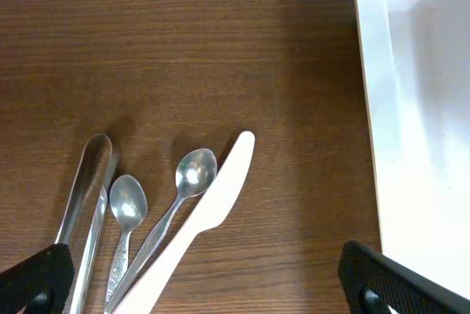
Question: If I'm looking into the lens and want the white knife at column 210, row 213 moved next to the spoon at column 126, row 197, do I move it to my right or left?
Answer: Right

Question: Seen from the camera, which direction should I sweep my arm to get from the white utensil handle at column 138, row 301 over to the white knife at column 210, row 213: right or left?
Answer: Right

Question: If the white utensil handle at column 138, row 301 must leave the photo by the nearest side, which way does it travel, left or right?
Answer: Left

